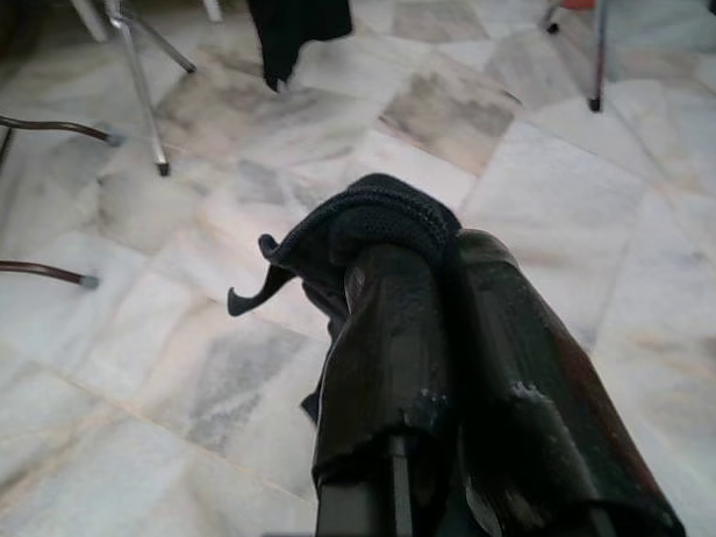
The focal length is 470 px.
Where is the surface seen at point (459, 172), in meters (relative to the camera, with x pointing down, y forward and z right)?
(-0.218, 1.065, 0.231)

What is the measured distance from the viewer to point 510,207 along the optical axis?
0.992 metres

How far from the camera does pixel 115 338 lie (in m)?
0.915

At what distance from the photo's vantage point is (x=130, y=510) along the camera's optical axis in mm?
739

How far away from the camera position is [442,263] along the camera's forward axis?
0.083 metres

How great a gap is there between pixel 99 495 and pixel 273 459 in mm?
286

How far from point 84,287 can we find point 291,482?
61.5cm

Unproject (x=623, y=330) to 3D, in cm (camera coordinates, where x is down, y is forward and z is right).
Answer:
(11.0, 83.2, 47.0)

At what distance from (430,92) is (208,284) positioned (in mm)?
763

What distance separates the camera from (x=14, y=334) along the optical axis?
948 mm

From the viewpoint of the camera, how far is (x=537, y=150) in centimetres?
108.1

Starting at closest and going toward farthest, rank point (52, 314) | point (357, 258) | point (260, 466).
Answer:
point (357, 258), point (260, 466), point (52, 314)

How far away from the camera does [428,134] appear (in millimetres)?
1153

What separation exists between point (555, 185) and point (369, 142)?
44.4 cm

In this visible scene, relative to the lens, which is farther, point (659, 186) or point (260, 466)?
point (659, 186)

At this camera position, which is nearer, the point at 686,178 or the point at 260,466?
the point at 260,466

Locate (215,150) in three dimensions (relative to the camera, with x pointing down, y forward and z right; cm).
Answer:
(-30.5, 120.7, -36.6)

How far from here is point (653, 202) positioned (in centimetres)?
96.3

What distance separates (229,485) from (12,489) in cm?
37.0

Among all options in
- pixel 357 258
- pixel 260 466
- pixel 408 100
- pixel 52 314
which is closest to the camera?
pixel 357 258

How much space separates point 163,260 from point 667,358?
98.5cm

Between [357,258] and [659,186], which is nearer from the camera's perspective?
[357,258]

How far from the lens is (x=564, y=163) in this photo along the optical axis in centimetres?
105.0
